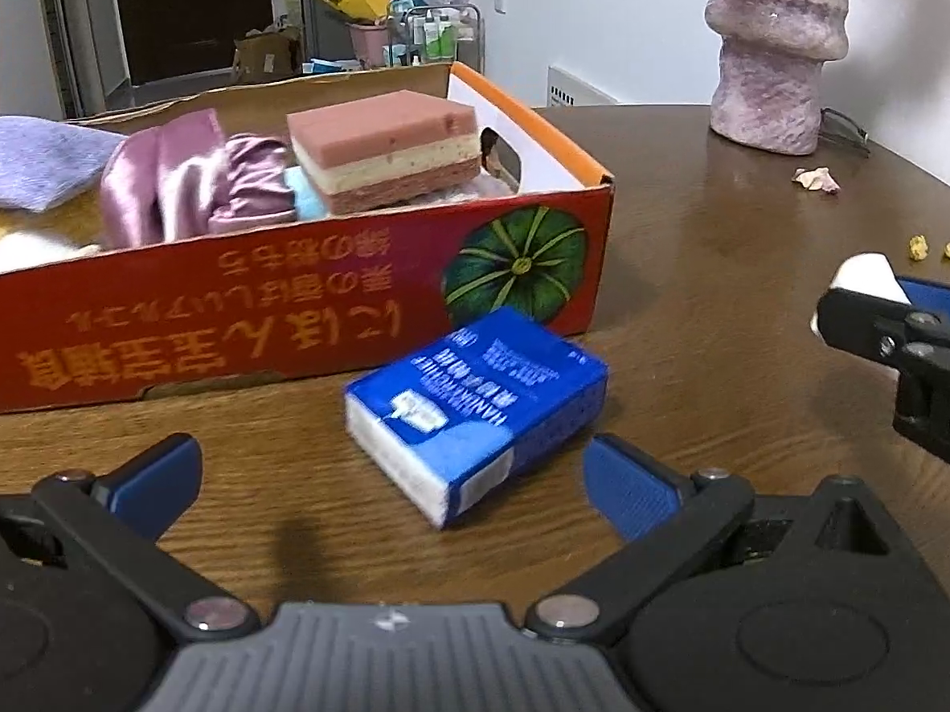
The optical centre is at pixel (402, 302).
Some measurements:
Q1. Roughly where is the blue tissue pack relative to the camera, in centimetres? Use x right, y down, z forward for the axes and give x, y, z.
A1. (2.6, 3.5, 18.3)

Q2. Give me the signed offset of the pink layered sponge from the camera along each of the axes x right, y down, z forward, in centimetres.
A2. (-0.6, -5.8, 24.2)

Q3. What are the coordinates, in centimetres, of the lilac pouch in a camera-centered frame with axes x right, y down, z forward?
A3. (-17.7, -6.0, 23.9)

